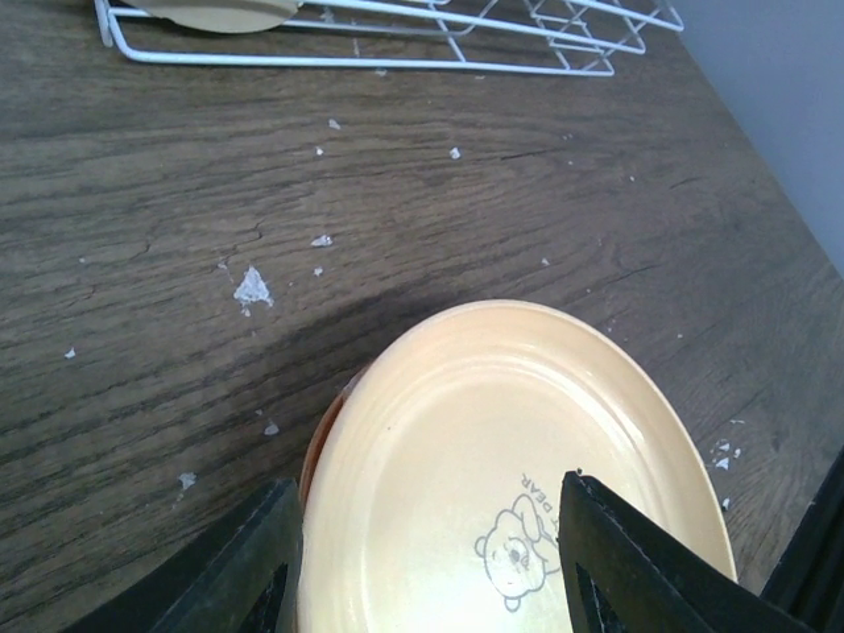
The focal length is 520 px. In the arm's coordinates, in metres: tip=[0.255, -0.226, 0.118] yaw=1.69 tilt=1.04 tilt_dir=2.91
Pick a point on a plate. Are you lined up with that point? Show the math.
Plate: at (458, 434)
Going straight down, the gripper lands at: (312, 544)
Offset right in the picture: about 0.061 m
Offset up in the picture: about 0.044 m
Picture right, in the arm's axes = (cos(yaw), sin(yaw)) = (cos(1.69), sin(1.69)) = (-0.119, 0.993)
Picture up, in the arm's axes = (-sin(yaw), cos(yaw)) = (-0.993, -0.119)
Move = offset right * picture right + offset up * picture up = 0.061 * (-0.119, 0.993) + 0.044 * (-0.993, -0.119) = (-0.051, 0.055) m
Target = tip + move = (0.255, -0.226) + (-0.051, 0.055) = (0.204, -0.171) m
Distance to move = sqrt((-0.051)^2 + 0.055^2) = 0.075 m
Lined up (within 0.02 m)? 0.075 >= 0.02, so no
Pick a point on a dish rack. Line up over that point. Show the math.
Dish rack: at (482, 36)
Going straight down, the gripper lands at: (312, 544)
Offset right in the picture: about 0.104 m
Offset up in the picture: about 0.358 m
Picture right, in the arm's axes = (cos(yaw), sin(yaw)) = (cos(1.69), sin(1.69)) = (-0.119, 0.993)
Picture up, in the arm's axes = (-sin(yaw), cos(yaw)) = (-0.993, -0.119)
Move = offset right * picture right + offset up * picture up = 0.104 * (-0.119, 0.993) + 0.358 * (-0.993, -0.119) = (-0.368, 0.061) m
Target = tip + move = (0.255, -0.226) + (-0.368, 0.061) = (-0.113, -0.165) m
Distance to move = sqrt((-0.368)^2 + 0.061^2) = 0.373 m
Lined up to begin with (within 0.02 m)? 0.373 >= 0.02, so no
